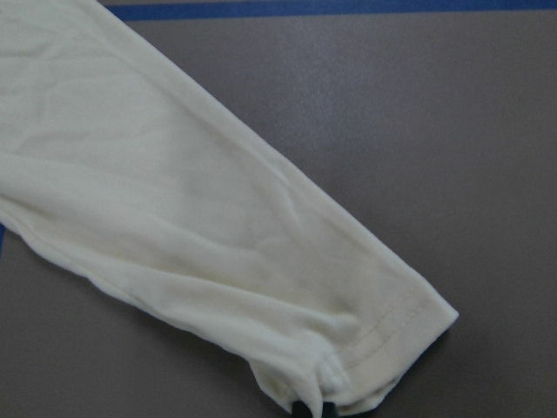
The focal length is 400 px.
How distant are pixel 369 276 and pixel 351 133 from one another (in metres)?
0.070

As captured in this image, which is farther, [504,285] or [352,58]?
[352,58]

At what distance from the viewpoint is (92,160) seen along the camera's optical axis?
0.197 m

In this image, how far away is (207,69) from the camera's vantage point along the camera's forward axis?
0.208 m

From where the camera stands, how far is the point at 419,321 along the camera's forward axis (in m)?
0.168

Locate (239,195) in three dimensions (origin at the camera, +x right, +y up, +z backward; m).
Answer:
(-0.019, 0.006, -0.190)

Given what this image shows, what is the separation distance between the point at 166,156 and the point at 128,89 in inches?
1.71

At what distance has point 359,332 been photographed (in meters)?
0.170

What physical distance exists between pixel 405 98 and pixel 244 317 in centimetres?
13.0

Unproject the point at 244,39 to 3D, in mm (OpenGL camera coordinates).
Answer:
(-18, 88, -212)

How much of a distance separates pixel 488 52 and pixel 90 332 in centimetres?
23.5

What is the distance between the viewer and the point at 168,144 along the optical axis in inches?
7.80

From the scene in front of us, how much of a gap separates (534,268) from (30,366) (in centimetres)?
22.6

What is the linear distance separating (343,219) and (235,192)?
5.2 centimetres

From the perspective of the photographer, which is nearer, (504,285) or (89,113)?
(504,285)

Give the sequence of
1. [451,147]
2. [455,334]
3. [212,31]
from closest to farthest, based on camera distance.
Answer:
[455,334]
[451,147]
[212,31]

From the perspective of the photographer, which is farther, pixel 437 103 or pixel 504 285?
pixel 437 103

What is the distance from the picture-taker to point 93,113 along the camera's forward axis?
204 millimetres

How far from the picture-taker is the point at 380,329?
16.9cm

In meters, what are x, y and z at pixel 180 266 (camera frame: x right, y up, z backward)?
(-0.045, -0.027, -0.183)

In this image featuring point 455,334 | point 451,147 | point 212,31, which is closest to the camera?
point 455,334

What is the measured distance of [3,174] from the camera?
0.196 meters

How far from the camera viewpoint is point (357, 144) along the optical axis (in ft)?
0.640
